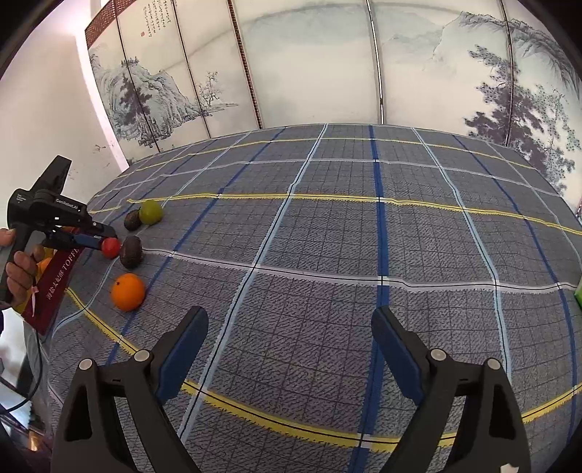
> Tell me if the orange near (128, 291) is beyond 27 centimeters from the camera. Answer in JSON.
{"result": false}
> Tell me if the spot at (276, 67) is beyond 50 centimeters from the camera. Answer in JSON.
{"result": true}
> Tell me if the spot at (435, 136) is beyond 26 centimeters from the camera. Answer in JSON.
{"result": true}
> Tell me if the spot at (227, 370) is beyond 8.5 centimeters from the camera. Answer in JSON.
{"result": true}
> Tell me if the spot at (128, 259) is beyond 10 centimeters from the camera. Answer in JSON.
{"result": true}
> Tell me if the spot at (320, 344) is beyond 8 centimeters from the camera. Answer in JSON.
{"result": true}
